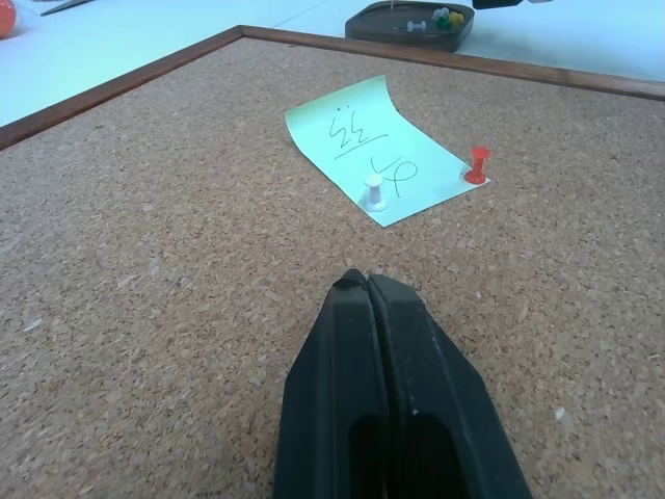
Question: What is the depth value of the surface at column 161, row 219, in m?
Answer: Approximately 0.142 metres

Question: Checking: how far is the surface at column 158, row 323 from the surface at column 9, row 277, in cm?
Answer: Approximately 5.7 centimetres

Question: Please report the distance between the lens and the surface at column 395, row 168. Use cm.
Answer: Approximately 16.0 centimetres

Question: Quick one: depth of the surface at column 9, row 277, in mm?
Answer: Approximately 125 millimetres

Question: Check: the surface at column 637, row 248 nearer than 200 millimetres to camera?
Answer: Yes

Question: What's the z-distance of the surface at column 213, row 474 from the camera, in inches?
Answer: Approximately 3.2 inches

